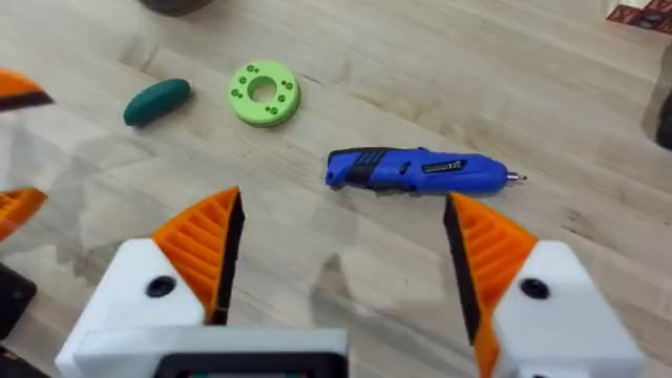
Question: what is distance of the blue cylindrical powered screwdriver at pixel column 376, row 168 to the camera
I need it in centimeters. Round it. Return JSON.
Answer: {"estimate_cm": 43}

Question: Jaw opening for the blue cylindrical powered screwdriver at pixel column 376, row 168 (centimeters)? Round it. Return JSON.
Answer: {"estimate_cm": 5}

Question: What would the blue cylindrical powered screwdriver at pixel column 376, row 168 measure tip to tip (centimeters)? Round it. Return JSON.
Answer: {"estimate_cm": 20}

